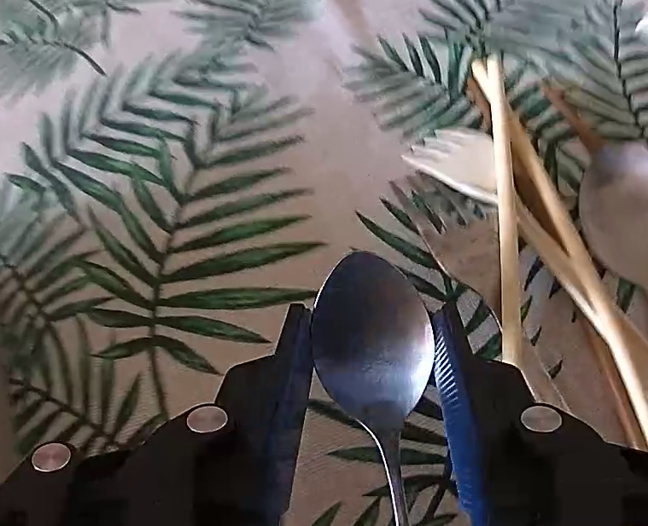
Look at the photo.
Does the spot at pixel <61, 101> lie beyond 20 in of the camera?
No.
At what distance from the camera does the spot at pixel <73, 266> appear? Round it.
7 in.
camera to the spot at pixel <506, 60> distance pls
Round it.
8 in.
